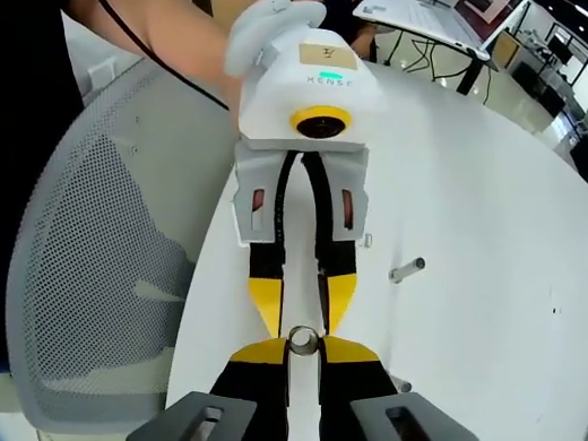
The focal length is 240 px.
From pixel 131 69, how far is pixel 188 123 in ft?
0.33

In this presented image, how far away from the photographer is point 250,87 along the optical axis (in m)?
0.10

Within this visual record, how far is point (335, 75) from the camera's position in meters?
0.08

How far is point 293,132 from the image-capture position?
114mm

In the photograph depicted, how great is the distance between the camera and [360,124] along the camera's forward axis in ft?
0.34

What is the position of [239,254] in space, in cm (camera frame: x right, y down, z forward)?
(-5.9, 3.7, 25.1)

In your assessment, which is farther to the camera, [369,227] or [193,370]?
[369,227]

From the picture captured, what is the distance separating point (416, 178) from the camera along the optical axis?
0.30 m

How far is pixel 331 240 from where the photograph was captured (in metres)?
0.15

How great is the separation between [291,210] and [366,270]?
0.353 feet

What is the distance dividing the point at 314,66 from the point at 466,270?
0.29 metres

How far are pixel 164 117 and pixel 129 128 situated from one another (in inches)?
1.80

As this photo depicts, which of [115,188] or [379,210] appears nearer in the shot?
[115,188]

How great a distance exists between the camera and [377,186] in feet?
0.95

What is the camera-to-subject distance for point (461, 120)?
371 millimetres

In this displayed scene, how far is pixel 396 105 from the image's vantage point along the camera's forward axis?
36.8 cm

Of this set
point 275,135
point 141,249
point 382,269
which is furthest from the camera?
point 382,269

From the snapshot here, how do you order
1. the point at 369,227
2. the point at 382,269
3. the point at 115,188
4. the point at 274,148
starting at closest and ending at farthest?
the point at 274,148, the point at 115,188, the point at 382,269, the point at 369,227

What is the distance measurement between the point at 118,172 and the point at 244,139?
0.15 meters

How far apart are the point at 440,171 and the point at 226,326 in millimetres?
352

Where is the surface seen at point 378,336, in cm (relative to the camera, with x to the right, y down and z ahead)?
(8.7, 11.8, 21.4)

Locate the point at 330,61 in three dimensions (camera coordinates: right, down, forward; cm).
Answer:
(1.5, -6.4, 8.1)

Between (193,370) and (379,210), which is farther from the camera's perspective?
(379,210)
